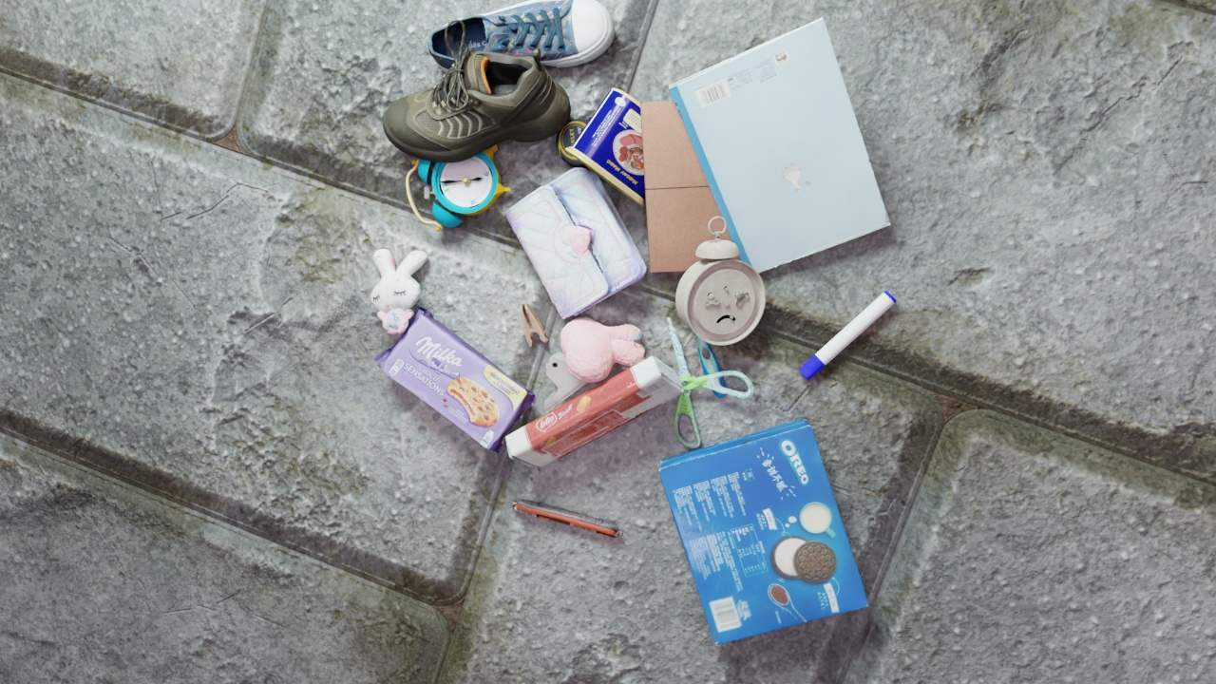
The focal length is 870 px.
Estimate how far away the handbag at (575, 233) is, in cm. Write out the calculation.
Edge pixels: (543, 185), (606, 298)
True span across the line of sight ≈ 16.2 cm
Span in pixels = sqrt((606 - 543)^2 + (298 - 185)^2) = 129 px
Distance from the camera = focal length * true span / span in pixels = 870 * 16.2 / 129 = 109.3 cm
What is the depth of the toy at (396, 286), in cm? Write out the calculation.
Edge pixels: (391, 252), (387, 333)
True span across the line of sight ≈ 10.5 cm
Span in pixels = sqrt((391 - 387)^2 + (333 - 252)^2) = 81 px
Distance from the camera = focal length * true span / span in pixels = 870 * 10.5 / 81 = 112.8 cm
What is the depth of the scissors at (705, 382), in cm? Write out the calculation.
Edge pixels: (667, 316), (695, 448)
True span across the line of sight ≈ 17.0 cm
Span in pixels = sqrt((695 - 667)^2 + (448 - 316)^2) = 135 px
Distance from the camera = focal length * true span / span in pixels = 870 * 17.0 / 135 = 109.6 cm
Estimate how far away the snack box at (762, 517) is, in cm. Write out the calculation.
Edge pixels: (734, 438), (795, 625)
True span across the line of sight ≈ 24.5 cm
Span in pixels = sqrt((795 - 734)^2 + (625 - 438)^2) = 197 px
Distance from the camera = focal length * true span / span in pixels = 870 * 24.5 / 197 = 108.2 cm
